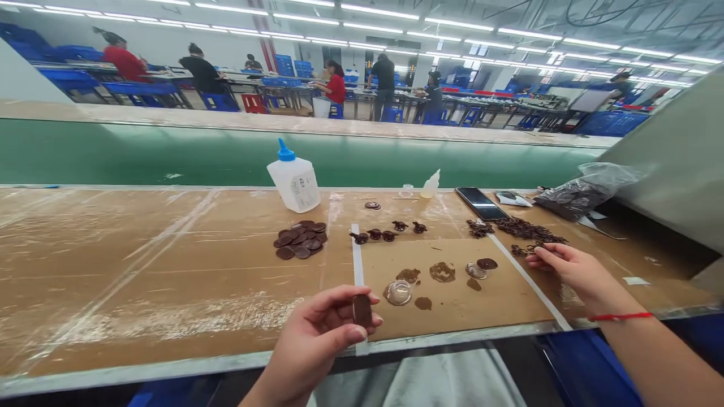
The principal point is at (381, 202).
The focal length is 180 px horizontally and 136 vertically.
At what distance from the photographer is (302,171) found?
34.0cm

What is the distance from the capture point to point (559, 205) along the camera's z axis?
498mm

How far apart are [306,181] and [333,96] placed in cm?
379.8

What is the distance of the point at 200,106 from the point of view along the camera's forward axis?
3.347 meters

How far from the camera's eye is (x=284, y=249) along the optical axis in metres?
0.331

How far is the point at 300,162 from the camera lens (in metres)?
0.337

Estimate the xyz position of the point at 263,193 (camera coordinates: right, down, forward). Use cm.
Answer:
(-31.0, -3.2, 47.3)

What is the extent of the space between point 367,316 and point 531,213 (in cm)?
55.3

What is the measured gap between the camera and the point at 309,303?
0.182 m

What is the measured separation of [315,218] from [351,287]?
262mm

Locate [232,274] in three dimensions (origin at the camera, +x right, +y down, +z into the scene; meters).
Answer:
(-0.240, 0.153, 0.290)

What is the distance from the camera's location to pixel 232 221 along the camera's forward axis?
0.385 meters

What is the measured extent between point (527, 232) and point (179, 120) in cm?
157.0

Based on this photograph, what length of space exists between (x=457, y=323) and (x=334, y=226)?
298 millimetres

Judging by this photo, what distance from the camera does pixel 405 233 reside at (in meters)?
0.395

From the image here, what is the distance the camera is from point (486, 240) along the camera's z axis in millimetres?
393

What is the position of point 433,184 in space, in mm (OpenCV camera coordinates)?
(139, -66, 472)

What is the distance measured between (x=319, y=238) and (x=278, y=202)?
192mm
